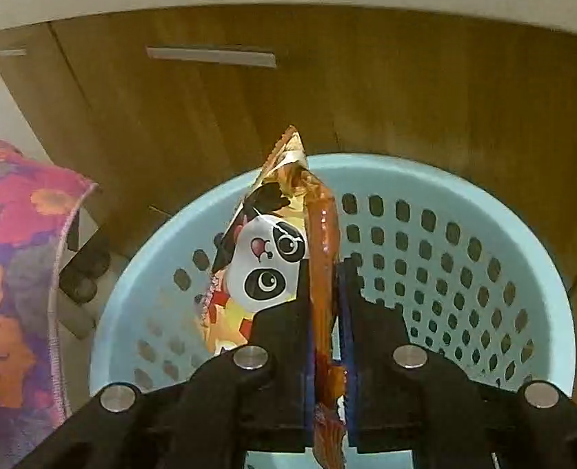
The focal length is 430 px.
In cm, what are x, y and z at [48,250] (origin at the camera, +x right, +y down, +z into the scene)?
(-15.0, 1.5, 23.7)

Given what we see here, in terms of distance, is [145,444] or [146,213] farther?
[146,213]

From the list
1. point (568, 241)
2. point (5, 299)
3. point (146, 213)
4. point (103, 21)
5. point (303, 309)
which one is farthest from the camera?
point (146, 213)

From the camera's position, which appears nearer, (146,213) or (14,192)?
(14,192)

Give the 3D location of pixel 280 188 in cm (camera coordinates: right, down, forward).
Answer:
(-0.3, -1.5, 14.4)

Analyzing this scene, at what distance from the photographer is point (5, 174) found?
0.967 feet

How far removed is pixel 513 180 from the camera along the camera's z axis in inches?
9.68

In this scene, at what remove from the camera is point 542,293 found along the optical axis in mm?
197

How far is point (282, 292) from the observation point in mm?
145

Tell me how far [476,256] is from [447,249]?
0.029 m

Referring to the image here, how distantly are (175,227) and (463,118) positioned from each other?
0.205m

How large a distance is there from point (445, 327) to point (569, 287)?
112 mm

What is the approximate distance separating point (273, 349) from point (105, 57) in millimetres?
431

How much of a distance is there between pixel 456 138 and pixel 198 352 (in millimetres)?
249

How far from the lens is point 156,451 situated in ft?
0.233

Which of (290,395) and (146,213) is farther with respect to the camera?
(146,213)

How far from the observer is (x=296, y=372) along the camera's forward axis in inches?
3.24

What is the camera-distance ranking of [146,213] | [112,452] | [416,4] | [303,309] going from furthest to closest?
[146,213] → [416,4] → [303,309] → [112,452]

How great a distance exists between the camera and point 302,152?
0.475 feet

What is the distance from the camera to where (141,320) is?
0.271 meters

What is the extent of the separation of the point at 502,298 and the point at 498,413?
204 millimetres

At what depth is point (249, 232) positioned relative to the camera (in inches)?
5.75

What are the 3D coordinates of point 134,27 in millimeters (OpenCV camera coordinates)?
(-147, -184, 338)
